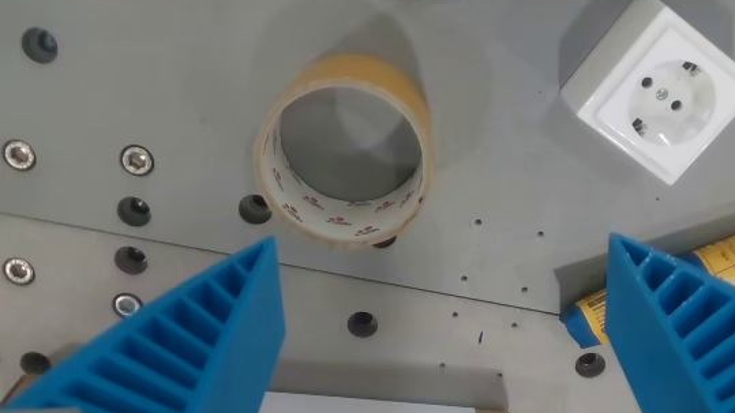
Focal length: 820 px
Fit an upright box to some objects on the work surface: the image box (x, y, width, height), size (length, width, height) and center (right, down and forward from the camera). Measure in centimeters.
- tape roll: [254, 55, 180, 193], [8.6, 8.3, 5.1], [-0.9, -3.0, 41.9] cm

